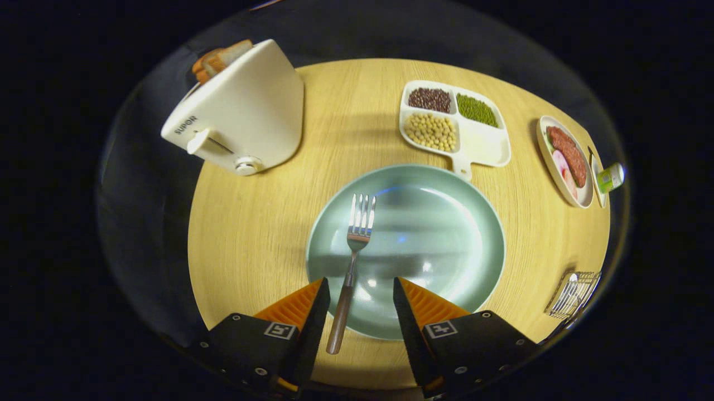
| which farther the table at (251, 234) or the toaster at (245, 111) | table |
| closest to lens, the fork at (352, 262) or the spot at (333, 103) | fork at (352, 262) |
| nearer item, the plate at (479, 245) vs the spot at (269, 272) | plate at (479, 245) |
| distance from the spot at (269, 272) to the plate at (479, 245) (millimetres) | 267 |
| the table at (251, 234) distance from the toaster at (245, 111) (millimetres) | 187 |
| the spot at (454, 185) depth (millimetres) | 177 |
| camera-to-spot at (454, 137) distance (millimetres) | 201 |
